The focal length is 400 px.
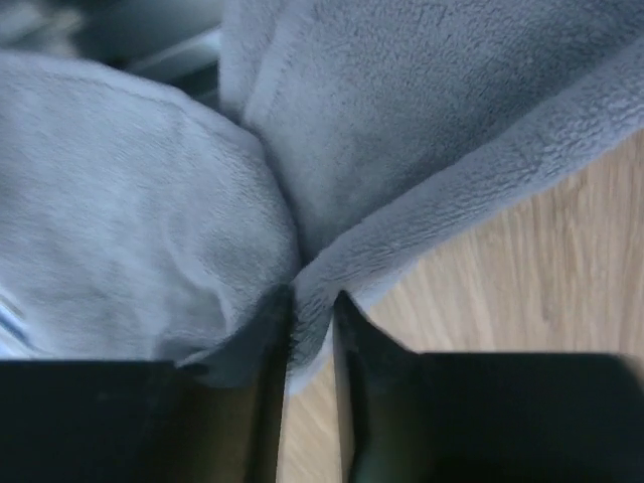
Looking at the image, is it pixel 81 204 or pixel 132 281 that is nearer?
pixel 81 204

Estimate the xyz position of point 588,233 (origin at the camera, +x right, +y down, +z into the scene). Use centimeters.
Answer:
(9.4, -0.3, 13.9)

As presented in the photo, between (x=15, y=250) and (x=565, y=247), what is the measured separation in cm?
23.6

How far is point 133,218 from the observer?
0.559ft

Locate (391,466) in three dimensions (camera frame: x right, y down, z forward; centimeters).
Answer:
(0.8, 2.7, 4.8)

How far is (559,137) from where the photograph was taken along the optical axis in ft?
0.319

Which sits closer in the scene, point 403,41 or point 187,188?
point 403,41

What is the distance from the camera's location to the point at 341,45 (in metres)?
0.110

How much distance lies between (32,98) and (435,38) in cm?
14.2

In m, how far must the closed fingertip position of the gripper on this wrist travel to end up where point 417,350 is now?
0.079

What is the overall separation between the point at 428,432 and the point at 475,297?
146 mm

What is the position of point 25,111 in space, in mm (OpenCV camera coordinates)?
(-111, -50, 146)

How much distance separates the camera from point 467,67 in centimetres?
10.5

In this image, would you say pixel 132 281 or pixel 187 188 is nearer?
pixel 187 188

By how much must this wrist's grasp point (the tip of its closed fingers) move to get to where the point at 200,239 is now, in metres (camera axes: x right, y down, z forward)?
(-0.045, -0.020, 0.008)

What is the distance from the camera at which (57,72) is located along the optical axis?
135mm

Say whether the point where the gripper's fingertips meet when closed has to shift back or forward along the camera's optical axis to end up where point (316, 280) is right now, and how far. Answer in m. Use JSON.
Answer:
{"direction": "back", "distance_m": 0.024}

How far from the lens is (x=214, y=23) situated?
0.388 ft

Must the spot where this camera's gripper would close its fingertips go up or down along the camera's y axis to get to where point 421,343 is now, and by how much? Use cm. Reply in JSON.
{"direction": "down", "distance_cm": 3.1}

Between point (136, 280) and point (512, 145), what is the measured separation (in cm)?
17.2

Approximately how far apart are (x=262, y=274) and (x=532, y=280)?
0.107 meters

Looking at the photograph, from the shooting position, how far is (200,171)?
0.144 m

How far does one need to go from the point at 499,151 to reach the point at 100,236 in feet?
0.557

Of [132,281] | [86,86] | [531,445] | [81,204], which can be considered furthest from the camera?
[132,281]

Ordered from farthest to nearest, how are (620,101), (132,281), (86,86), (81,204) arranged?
1. (132,281)
2. (81,204)
3. (86,86)
4. (620,101)

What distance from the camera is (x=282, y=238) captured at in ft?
0.472

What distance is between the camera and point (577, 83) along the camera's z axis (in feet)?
0.319
